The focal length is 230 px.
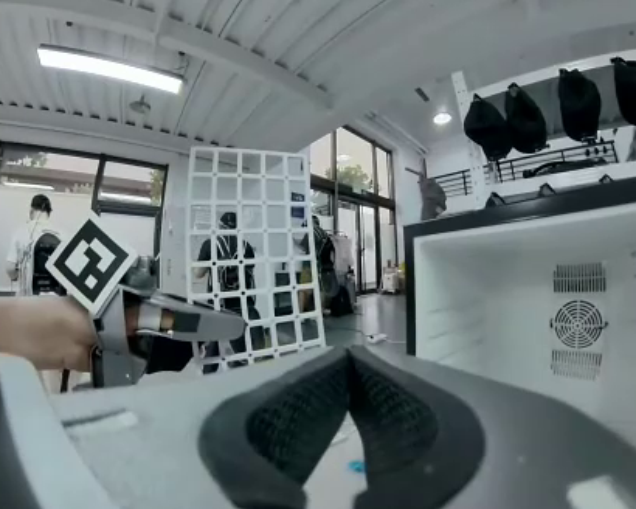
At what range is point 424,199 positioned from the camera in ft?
3.448

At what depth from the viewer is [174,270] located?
2.659 metres

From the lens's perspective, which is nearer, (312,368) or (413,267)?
(312,368)

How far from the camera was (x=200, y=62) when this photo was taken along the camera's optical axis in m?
1.644

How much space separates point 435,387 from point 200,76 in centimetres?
276.3

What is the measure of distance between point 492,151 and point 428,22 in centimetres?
139.5

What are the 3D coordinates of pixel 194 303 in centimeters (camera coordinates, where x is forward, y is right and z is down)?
(22.0, -12.2, 4.9)

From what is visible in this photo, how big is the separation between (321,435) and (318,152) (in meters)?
5.090

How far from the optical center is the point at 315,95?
1.988 metres

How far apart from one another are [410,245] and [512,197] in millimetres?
636

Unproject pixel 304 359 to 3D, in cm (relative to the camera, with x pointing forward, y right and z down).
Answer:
(9.6, -0.6, 4.4)

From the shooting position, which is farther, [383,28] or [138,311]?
[383,28]

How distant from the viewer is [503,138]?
60.5 cm

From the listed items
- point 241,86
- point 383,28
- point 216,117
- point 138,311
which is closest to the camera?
point 138,311

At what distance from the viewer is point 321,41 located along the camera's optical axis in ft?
4.688

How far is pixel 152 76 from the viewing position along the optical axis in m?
1.365

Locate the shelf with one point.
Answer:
(253, 247)

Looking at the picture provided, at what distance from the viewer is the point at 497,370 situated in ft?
1.208
